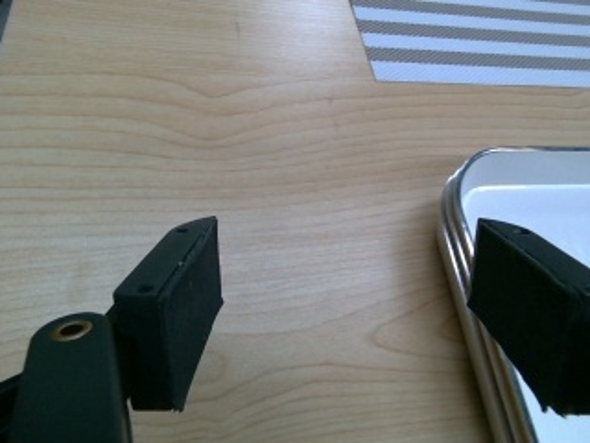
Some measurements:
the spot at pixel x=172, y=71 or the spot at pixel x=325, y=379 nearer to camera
the spot at pixel x=325, y=379
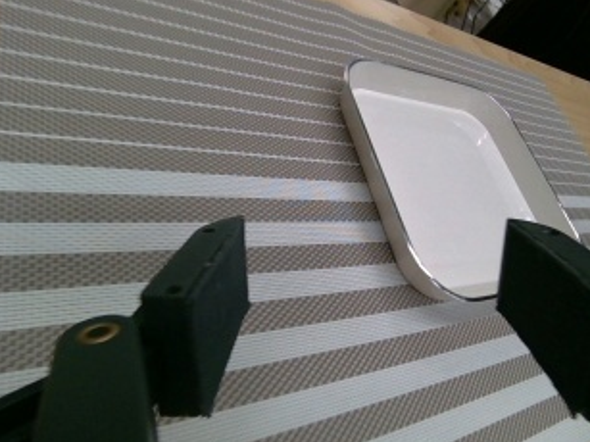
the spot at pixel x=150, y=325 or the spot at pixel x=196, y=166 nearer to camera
the spot at pixel x=150, y=325
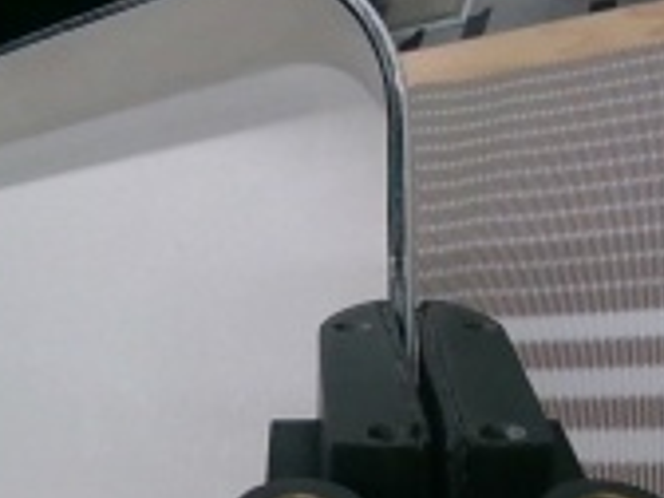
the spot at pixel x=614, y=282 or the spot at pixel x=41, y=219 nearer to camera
the spot at pixel x=41, y=219
